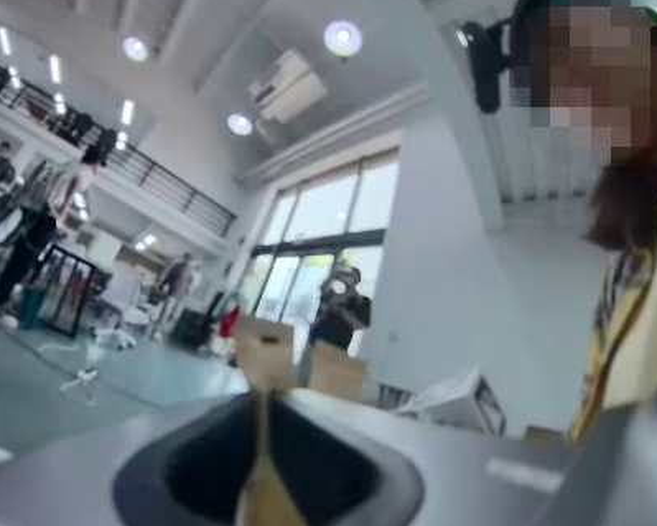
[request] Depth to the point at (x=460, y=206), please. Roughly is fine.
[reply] Approx. 2.7 meters
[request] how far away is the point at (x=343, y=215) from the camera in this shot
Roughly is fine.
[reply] Approx. 4.4 meters
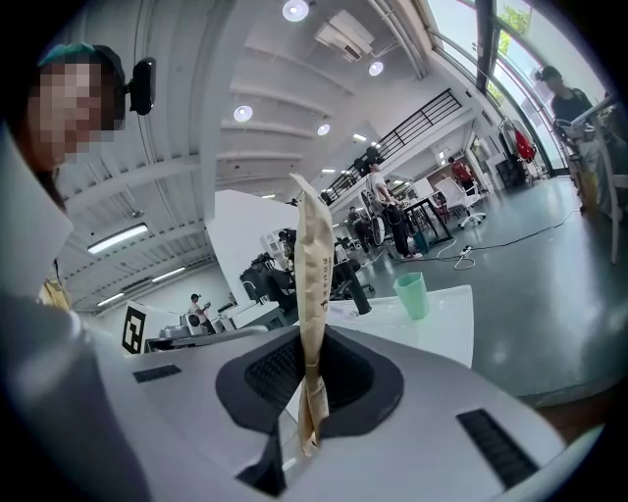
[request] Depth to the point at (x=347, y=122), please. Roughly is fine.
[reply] Approx. 4.9 meters
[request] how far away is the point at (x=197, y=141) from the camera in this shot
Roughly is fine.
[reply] Approx. 1.3 meters
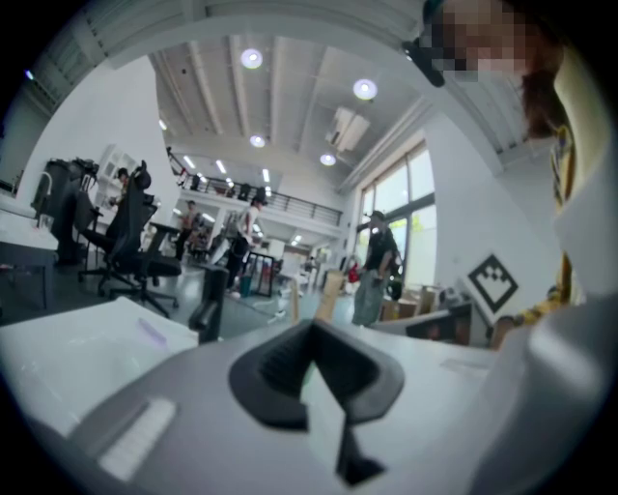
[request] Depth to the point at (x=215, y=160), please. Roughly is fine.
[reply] Approx. 5.7 meters
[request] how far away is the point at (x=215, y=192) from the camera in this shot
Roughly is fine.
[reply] Approx. 5.6 meters
